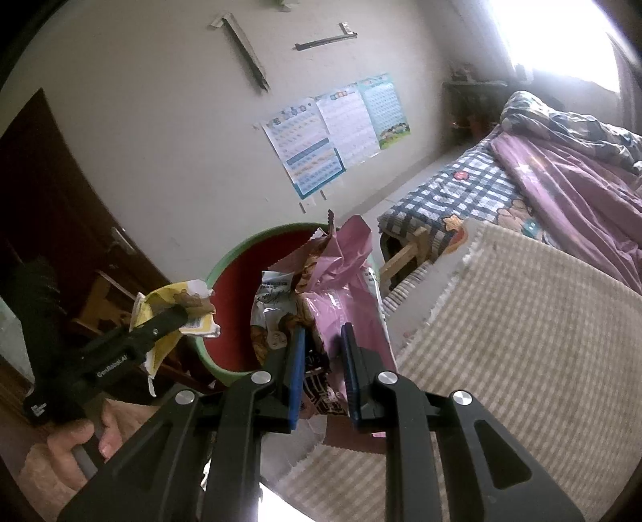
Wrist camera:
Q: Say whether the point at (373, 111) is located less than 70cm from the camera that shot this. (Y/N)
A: N
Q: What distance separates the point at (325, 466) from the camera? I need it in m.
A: 0.171m
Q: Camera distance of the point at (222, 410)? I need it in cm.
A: 6.4cm
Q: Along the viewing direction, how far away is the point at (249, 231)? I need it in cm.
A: 149.0cm
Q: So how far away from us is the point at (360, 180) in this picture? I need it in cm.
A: 176.1cm
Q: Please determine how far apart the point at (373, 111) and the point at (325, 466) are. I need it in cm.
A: 198.7cm
